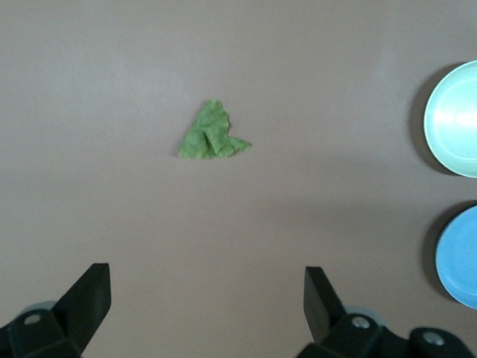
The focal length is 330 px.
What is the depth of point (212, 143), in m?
0.57
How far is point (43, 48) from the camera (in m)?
0.58
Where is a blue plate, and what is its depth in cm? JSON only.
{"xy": [468, 248], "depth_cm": 58.9}
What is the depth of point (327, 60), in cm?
57.2
